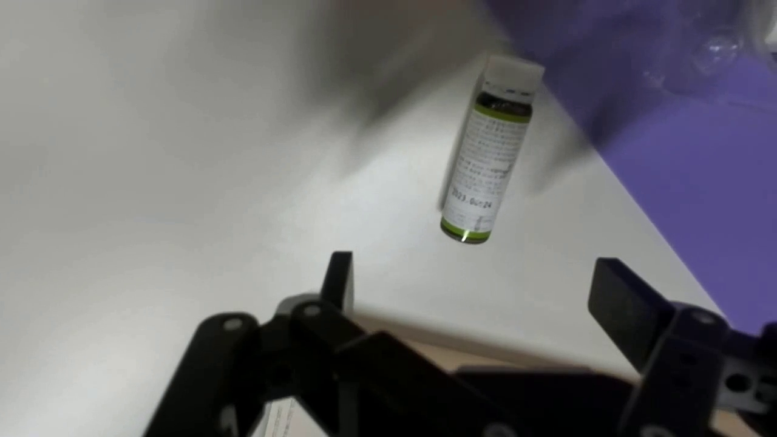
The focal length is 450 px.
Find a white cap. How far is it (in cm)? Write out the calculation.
Location: (513, 75)
Endpoints: (485, 68), (541, 81)
Apparent size = sqrt((541 - 485)**2 + (81 - 68)**2) = 57 px
Physical size ~ 2.2 cm
Depth = focal length * physical size / apparent size = 450 * 2.2 / 57 = 17.4 cm
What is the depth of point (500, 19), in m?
0.18
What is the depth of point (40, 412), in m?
0.28
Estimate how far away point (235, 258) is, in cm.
23.2
